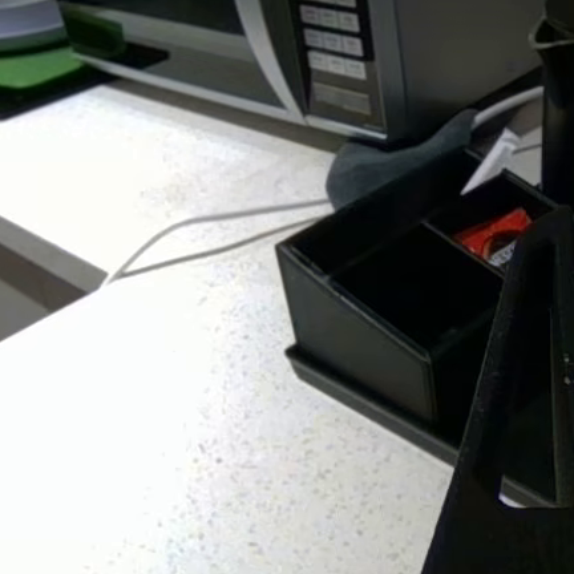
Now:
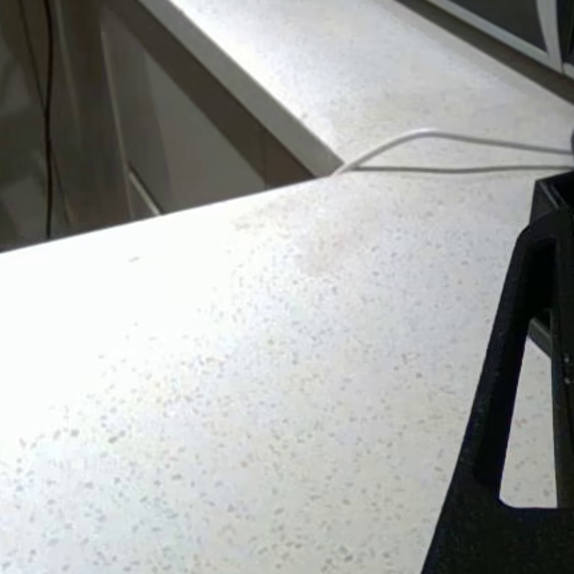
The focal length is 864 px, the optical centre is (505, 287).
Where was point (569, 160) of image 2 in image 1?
[328, 208]
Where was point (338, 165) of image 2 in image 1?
[103, 276]
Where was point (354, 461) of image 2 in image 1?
[171, 562]
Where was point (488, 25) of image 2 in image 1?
[226, 97]
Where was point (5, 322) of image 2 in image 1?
out of view
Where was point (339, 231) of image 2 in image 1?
[116, 342]
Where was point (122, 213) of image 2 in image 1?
out of view
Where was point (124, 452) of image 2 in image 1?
out of view
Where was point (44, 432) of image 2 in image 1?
out of view
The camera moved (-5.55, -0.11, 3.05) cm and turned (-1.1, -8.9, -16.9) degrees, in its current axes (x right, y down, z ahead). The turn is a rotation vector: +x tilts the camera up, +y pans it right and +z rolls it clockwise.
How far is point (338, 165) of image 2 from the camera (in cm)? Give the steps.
Same point in image 1: (103, 276)
Lens distortion: small
With the camera's turn undone = (103, 276) rotated by (1.1, 8.9, 16.9) degrees = (276, 170)
Parallax in x = 276 - 338 = -62 px
Pixels from centre = 276 - 505 = -229 px
Depth = (focal length * move right - pixels from centre * move ahead) / parallax = (864 * (-5.55) - (-229) * 3.05) / (-62) = (-4795.2 - (-698.45)) / (-62) = -4096.75 / (-62) = 66.1 cm
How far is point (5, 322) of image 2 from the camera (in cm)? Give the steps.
Same point in image 1: out of view, so can't triangulate
Depth ~ 46.0 cm
